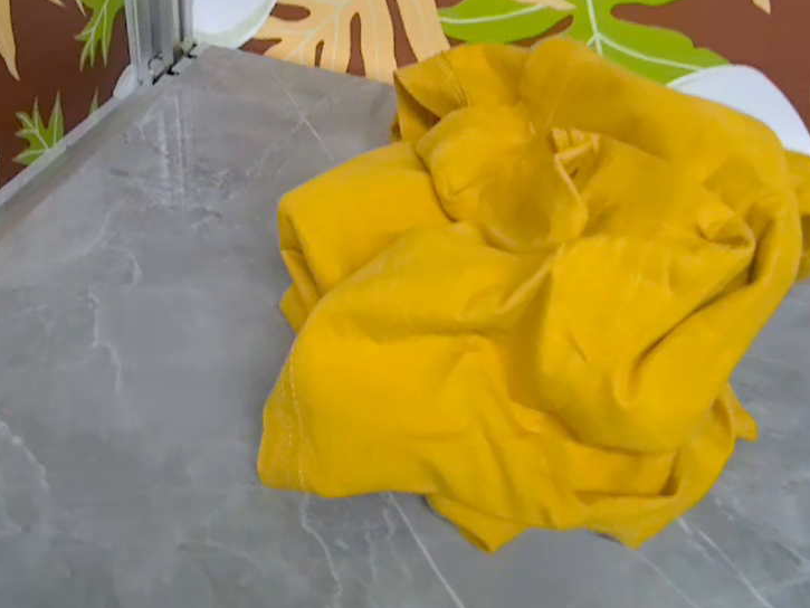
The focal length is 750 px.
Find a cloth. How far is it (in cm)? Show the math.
Location: (533, 322)
Opposite edges: (454, 523), (646, 78)
Size in pixels = √((646 - 454)² + (523 - 78)²) = 485 px
Physical size ≈ 16.0 cm
Distance = focal length × physical size / size in pixels = 750 × 16.0 / 485 = 24.7 cm
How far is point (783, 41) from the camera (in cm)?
47.1
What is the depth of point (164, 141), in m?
0.434
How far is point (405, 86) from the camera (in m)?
0.367
